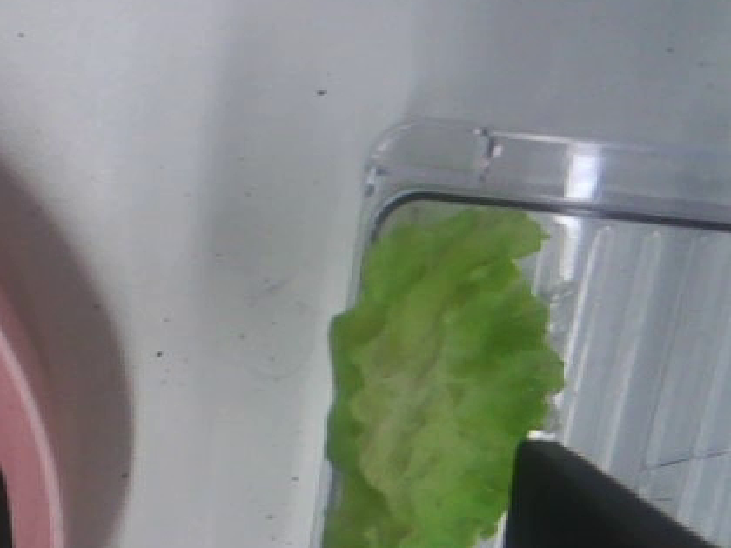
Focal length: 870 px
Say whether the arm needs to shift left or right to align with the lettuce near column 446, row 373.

Right.

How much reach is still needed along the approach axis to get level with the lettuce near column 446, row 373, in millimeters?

Roughly 78 millimetres.

